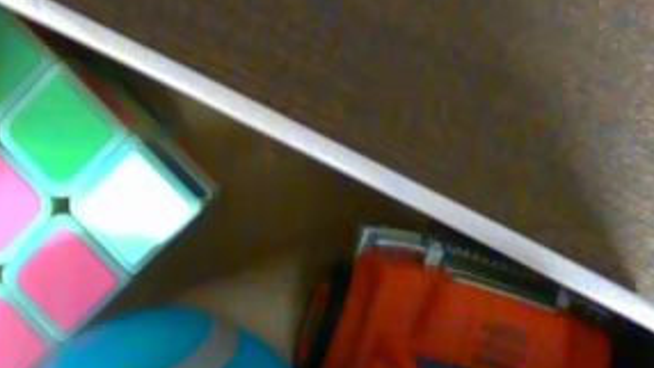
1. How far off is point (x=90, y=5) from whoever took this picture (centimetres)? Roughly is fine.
19
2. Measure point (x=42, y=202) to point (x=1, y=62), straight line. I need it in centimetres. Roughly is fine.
3
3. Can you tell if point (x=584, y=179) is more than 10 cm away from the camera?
Yes.
